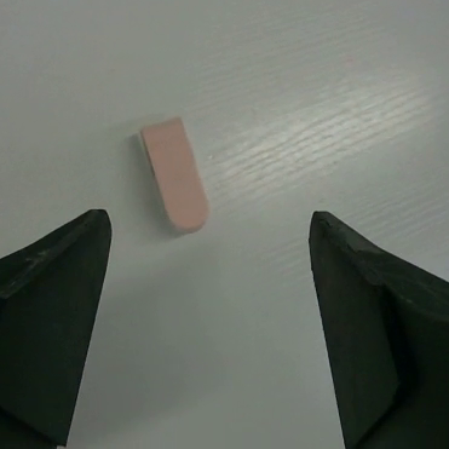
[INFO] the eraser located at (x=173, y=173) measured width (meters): 0.02
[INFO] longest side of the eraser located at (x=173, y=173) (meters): 0.06
